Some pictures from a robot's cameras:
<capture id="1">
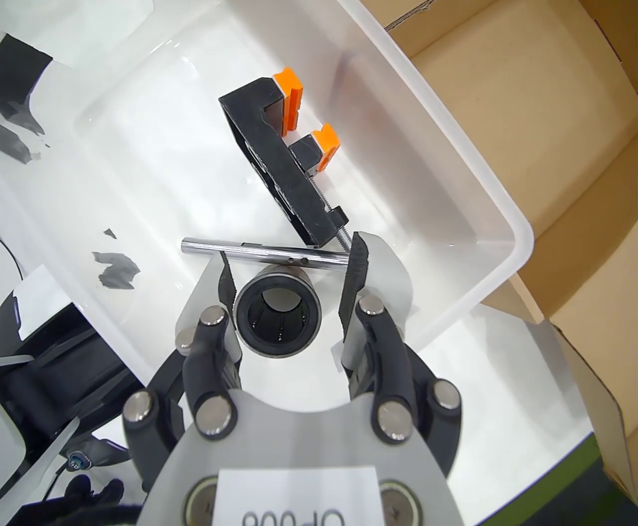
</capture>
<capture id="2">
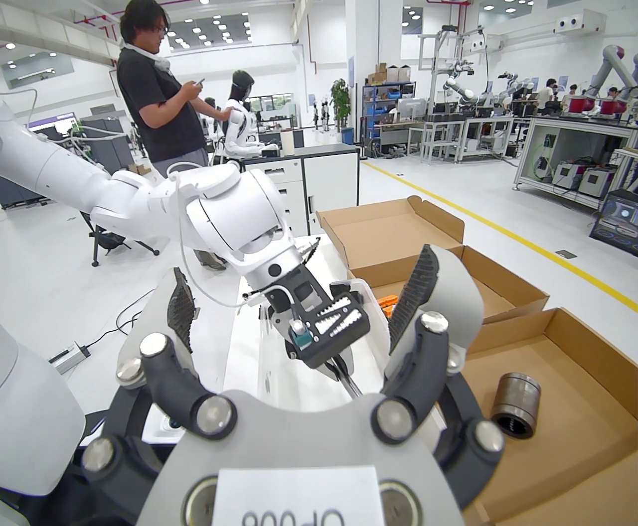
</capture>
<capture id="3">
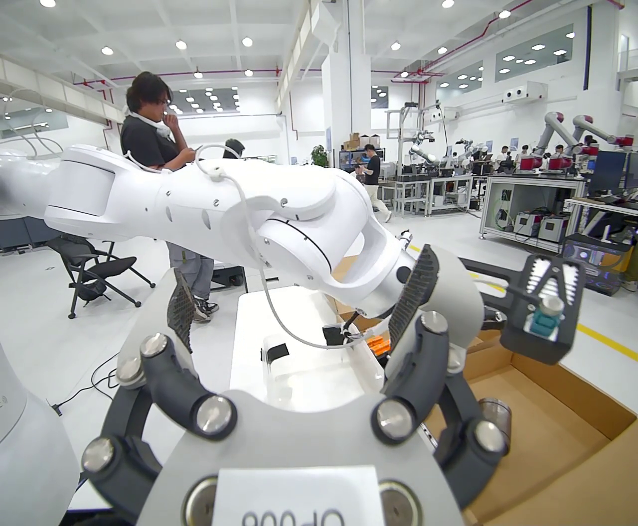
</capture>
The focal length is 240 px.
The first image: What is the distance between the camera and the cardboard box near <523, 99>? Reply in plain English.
Depth: 21.1 centimetres.
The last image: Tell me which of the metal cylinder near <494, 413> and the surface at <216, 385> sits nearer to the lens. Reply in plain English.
That would be the metal cylinder near <494, 413>.
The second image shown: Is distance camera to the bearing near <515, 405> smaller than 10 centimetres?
No.
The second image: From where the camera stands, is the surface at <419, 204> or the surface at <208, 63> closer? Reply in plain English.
Closer: the surface at <419, 204>
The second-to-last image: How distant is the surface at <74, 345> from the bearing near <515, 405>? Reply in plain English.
approx 197.6 centimetres
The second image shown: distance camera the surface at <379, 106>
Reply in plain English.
521.0 centimetres from the camera.
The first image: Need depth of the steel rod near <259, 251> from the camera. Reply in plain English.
Looks like 19.1 centimetres.
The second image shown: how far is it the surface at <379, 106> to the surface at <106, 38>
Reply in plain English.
My estimate is 672.4 centimetres.
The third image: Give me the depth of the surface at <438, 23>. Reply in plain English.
Its depth is about 440.6 centimetres.
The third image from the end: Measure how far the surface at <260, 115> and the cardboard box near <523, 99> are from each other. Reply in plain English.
I get 25.1 centimetres.
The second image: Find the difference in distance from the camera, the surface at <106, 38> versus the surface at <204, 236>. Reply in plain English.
504.1 centimetres more distance.
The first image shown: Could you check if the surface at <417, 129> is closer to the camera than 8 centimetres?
No.
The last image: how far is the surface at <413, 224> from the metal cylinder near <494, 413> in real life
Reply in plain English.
I get 442.6 centimetres.
